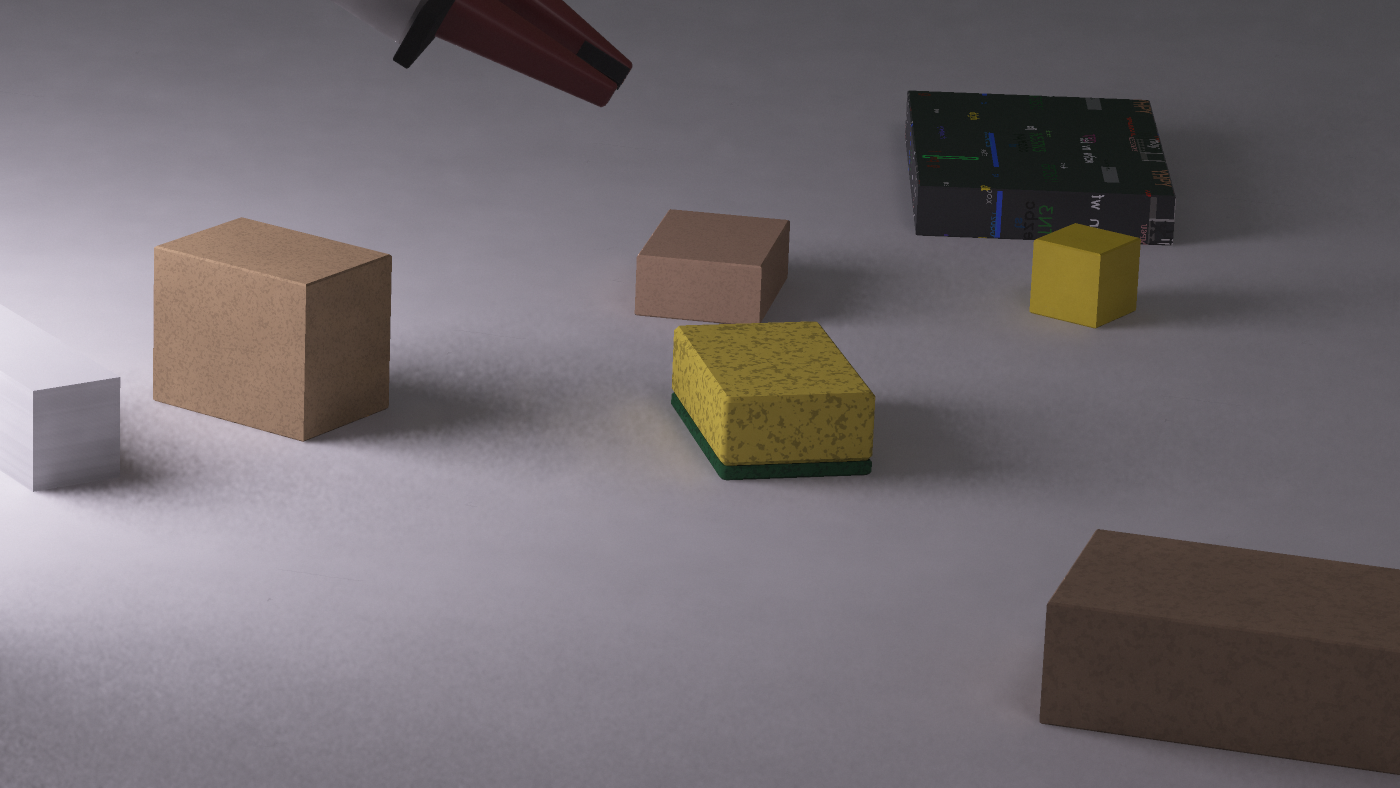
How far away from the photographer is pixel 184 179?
2.577m

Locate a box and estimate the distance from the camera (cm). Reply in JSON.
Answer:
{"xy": [1036, 166], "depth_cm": 256.8}

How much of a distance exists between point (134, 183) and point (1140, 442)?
1.827ft

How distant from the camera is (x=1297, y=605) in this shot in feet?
6.412

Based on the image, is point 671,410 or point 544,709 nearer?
point 544,709

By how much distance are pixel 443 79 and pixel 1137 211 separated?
41.6cm

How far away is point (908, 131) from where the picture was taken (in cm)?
265.8

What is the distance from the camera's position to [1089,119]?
265.1 centimetres

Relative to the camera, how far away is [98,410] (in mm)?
2161

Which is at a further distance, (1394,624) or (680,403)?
(680,403)

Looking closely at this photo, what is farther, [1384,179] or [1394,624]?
[1384,179]

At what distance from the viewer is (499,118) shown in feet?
8.860

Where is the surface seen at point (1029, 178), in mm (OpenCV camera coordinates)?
(155, -101, 2549)

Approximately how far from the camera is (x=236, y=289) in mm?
2225

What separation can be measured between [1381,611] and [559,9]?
399 millimetres

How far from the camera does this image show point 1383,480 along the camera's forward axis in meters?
2.233

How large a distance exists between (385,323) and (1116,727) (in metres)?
0.437

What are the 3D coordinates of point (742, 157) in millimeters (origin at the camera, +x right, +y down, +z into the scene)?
(21, -116, 2651)
